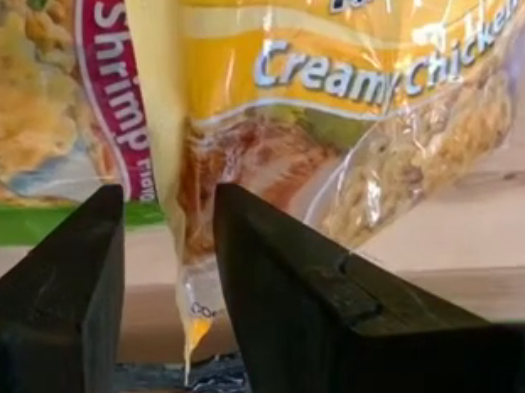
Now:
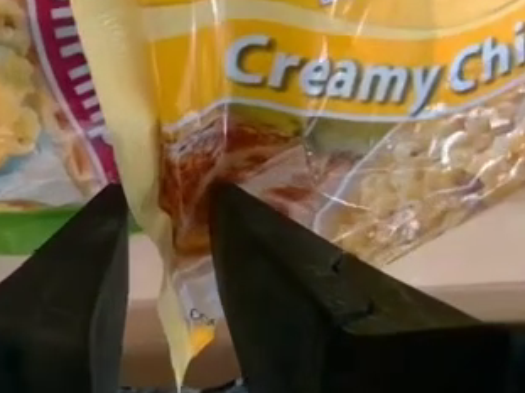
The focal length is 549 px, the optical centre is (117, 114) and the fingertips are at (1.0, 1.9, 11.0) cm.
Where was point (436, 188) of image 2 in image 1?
[391, 178]
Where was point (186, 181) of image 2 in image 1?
[206, 176]
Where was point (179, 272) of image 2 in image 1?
[189, 267]
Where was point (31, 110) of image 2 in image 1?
[70, 119]
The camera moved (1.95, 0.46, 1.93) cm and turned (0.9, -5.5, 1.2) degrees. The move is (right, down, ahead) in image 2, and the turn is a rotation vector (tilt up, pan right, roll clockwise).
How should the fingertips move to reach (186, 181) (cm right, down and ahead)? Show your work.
Same point in image 1: (206, 176)
Lens distortion: small
With the camera's turn undone = (206, 176) rotated by (-0.9, 5.5, -1.2) degrees = (263, 184)
Shift in x = 263 - 186 = 77 px
Pixels from centre = 263 - 117 = 146 px
Depth = (focal length * move right - pixels from centre * move ahead) / shift = (549 * 1.95 - 146 * 1.93) / 77 = (1070.55 - 281.78) / 77 = 788.77 / 77 = 10.2 cm
Right of the camera = (x - centre x) * depth / focal length = (186 - 117) * 10.2 / 549 = 1.3 cm
Down from the camera = (y - centre y) * depth / focal length = (181 - 114) * 10.2 / 549 = 1.2 cm
Offset = (right, down, depth) - fingertips = (1.3, 1.2, 10.2) - (1.0, 1.9, 11.0) = (0.3, -0.7, -0.8) cm
Would the fingertips close on that exact spot? yes
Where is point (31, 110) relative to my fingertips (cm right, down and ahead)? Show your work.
Same point in image 1: (70, 119)
Lens distortion: small
With the camera's turn undone = (70, 119) rotated by (-0.9, 5.5, -1.2) degrees = (123, 128)
Shift in x = 123 - 31 = 92 px
Pixels from centre = 123 - 117 = 6 px
Depth = (focal length * move right - pixels from centre * move ahead) / shift = (549 * 1.95 - 6 * 1.93) / 92 = (1070.55 - 11.58) / 92 = 1058.97 / 92 = 11.5 cm
Right of the camera = (x - centre x) * depth / focal length = (31 - 117) * 11.5 / 549 = -1.8 cm
Down from the camera = (y - centre y) * depth / focal length = (110 - 114) * 11.5 / 549 = -0.1 cm
Offset = (right, down, depth) - fingertips = (-1.8, -0.1, 11.5) - (1.0, 1.9, 11.0) = (-2.8, -2.0, 0.5) cm
Would the fingertips close on that exact spot? maybe
